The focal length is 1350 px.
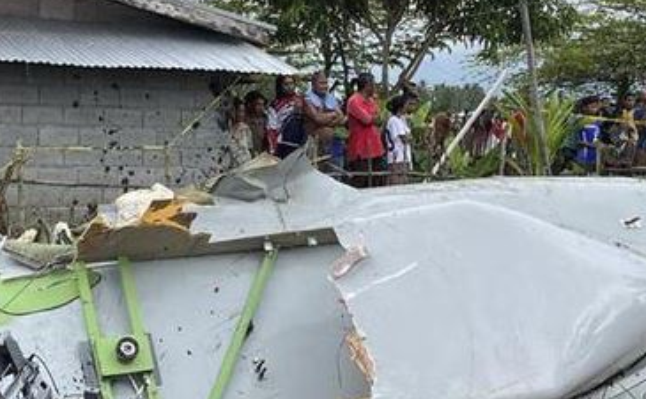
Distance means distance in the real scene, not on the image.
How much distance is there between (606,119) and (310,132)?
252 inches

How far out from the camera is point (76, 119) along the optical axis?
47.7 ft

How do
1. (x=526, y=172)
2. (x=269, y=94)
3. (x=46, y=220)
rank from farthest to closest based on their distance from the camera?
(x=269, y=94) > (x=526, y=172) > (x=46, y=220)

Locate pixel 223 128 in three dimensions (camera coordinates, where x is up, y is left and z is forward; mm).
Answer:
(812, 1139, 15453)

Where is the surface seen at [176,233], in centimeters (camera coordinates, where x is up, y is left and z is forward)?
(-14, 62, 568)

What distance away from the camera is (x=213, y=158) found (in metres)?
15.3

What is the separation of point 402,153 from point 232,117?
201 centimetres

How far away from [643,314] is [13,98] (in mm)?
9726

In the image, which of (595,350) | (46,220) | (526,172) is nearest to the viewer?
(595,350)

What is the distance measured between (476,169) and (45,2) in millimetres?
5511

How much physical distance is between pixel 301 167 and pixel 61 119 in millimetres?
8638

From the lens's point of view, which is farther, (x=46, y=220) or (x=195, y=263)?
(x=46, y=220)

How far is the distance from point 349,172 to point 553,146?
3.00 metres

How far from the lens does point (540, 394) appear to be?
5.34 m

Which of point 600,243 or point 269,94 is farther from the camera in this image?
point 269,94

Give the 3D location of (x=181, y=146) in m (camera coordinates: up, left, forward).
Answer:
(0.60, 1.59, 15.08)

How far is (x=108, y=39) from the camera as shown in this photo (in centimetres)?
1509

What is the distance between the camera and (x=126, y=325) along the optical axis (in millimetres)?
5657

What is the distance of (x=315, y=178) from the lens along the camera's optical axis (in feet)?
20.6

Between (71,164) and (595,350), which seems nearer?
(595,350)

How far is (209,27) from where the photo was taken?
51.9 ft

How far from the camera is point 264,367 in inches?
221

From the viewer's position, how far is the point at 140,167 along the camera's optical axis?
48.7 ft
